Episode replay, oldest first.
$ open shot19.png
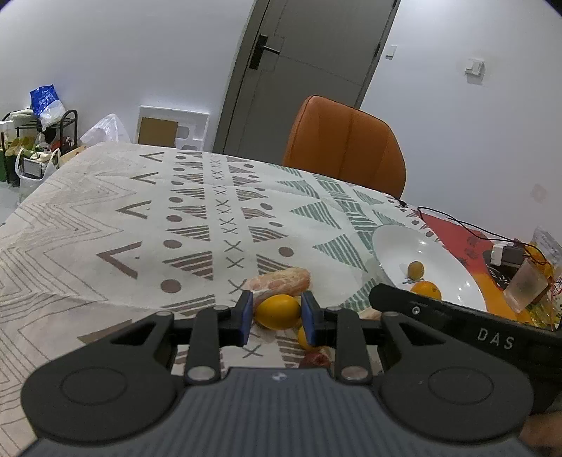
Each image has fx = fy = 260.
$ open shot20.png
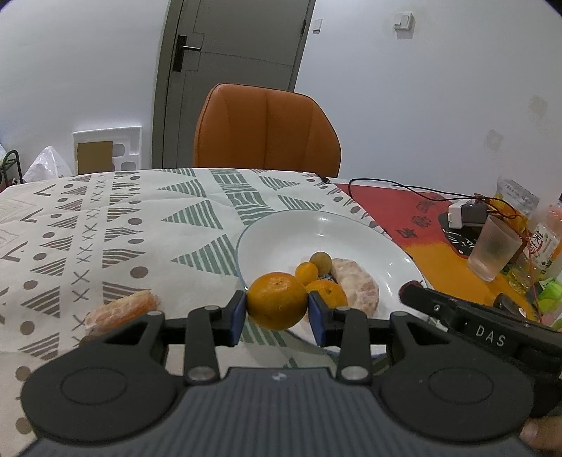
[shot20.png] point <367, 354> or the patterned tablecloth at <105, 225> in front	Point <367, 354>
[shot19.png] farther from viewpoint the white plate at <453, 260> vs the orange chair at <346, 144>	The orange chair
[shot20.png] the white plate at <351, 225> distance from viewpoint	32.3 cm
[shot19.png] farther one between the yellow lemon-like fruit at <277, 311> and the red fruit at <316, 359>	The red fruit
